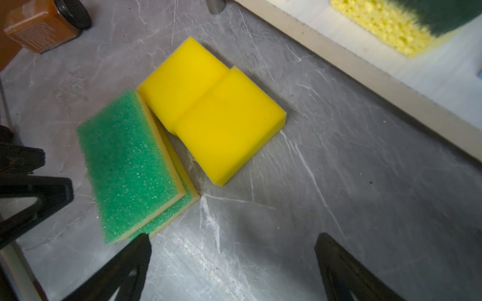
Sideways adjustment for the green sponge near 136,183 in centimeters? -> 8.1 to the left
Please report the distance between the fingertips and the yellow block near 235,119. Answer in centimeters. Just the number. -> 9.2
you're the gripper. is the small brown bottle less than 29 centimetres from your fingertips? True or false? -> false
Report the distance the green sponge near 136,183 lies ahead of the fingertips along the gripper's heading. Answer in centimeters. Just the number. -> 5.2
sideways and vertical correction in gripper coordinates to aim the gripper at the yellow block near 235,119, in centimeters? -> 0.2 to the right, 3.9 up
